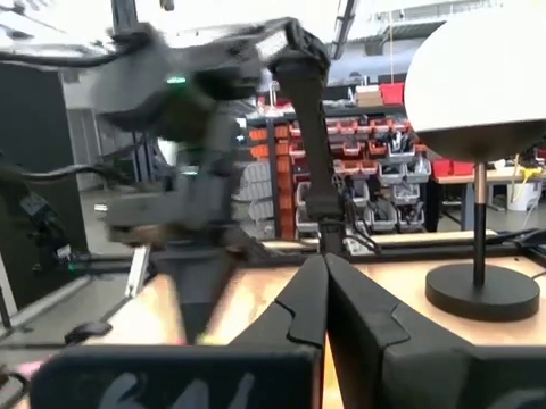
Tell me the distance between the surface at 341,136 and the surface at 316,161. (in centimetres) 194.6 cm
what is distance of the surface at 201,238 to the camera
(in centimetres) 29.0 cm
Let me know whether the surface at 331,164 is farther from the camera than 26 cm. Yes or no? yes
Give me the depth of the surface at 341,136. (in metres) 2.505 m
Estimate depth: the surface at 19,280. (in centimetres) 272.4 cm
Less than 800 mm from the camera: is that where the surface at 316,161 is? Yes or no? yes
